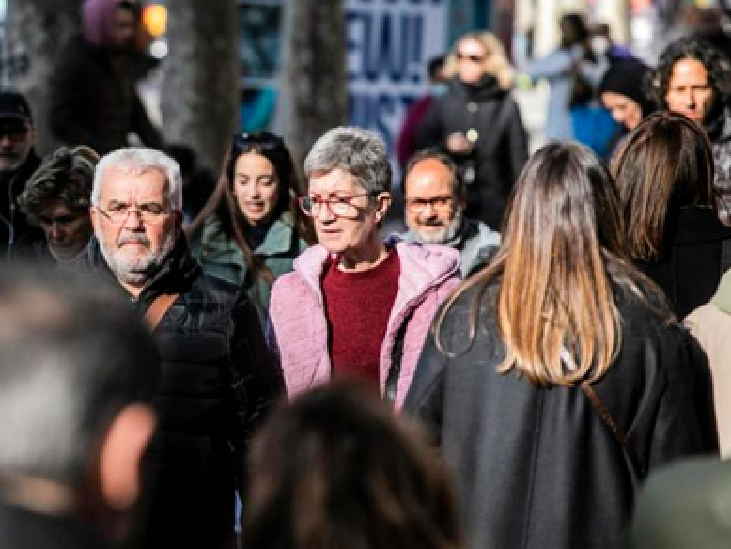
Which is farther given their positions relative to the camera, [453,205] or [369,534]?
[453,205]

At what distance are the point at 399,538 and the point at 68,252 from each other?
530cm

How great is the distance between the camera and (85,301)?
300 cm

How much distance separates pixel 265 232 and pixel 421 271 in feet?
6.48

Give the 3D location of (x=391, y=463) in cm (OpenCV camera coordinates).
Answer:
(4, 26, 335)

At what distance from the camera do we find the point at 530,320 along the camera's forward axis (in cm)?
572

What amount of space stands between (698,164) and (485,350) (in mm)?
2201

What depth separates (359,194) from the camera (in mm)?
7669

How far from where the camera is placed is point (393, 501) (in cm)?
334

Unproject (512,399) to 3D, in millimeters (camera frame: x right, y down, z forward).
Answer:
(343, 292, 5806)

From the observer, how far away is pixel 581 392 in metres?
5.77

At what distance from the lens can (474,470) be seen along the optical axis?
589 cm

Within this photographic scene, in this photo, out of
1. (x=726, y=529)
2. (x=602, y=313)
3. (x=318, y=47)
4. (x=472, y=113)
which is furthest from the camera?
(x=318, y=47)

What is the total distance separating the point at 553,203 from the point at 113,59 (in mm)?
8164

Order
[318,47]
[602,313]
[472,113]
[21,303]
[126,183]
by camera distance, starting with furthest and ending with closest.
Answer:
[318,47] → [472,113] → [126,183] → [602,313] → [21,303]

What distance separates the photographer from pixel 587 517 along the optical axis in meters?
5.86

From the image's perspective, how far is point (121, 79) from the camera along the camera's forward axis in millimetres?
13585

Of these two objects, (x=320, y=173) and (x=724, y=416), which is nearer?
(x=724, y=416)

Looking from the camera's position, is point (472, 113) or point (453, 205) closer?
point (453, 205)

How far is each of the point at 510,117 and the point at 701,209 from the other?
6.32 metres

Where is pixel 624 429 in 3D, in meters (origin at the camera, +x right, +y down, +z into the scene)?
(0.61, 0.36, 5.81)

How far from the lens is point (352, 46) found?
21432 mm

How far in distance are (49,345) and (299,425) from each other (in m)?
0.54
